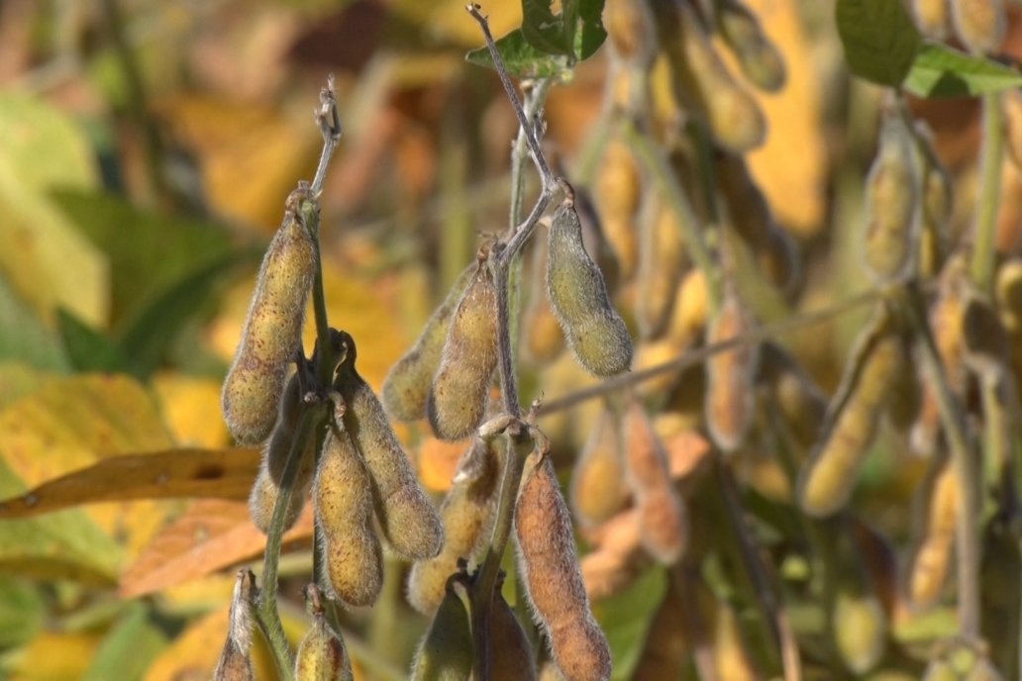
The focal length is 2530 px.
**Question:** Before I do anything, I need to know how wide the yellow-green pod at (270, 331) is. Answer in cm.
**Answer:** approximately 1.0 cm

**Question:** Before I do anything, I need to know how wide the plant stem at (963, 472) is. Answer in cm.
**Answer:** approximately 0.4 cm

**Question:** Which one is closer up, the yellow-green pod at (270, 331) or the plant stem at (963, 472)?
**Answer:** the yellow-green pod

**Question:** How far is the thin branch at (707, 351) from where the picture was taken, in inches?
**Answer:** approximately 21.6 in

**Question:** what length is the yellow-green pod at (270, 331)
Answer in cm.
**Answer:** approximately 4.5 cm

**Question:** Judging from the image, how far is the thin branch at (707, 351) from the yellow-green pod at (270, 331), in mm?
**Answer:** approximately 132 mm

